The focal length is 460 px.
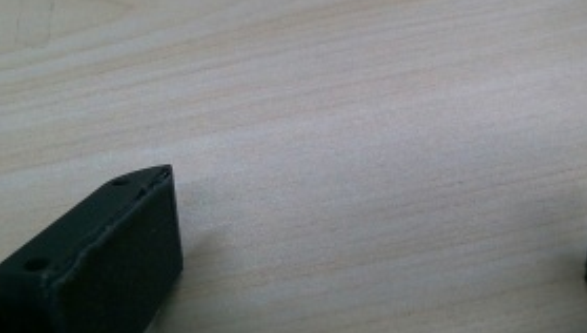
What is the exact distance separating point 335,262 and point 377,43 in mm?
63

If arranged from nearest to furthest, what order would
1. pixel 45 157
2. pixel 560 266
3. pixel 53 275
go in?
1. pixel 53 275
2. pixel 560 266
3. pixel 45 157

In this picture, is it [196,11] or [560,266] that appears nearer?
[560,266]

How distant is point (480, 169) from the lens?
0.343 feet

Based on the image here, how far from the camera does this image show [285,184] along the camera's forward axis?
0.108 metres

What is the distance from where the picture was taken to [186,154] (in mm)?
115

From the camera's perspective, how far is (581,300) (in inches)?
3.50

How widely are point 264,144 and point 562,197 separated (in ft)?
0.235

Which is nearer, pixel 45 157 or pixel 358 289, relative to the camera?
pixel 358 289

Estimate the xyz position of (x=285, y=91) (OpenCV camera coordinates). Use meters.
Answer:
(-0.002, -0.020, 0.121)

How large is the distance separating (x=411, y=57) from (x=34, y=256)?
97mm

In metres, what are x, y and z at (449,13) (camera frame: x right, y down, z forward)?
(0.045, -0.044, 0.128)

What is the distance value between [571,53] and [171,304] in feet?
0.390

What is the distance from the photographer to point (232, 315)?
0.096m

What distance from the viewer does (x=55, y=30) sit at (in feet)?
0.456

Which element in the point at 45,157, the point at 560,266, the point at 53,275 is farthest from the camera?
the point at 45,157

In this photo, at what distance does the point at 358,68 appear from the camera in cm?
12.2

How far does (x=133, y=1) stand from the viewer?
5.58 inches

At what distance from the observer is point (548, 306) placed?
89 millimetres

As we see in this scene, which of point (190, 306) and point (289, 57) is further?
point (289, 57)

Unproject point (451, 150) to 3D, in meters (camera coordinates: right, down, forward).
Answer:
(0.038, -0.004, 0.108)

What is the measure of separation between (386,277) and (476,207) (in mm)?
27
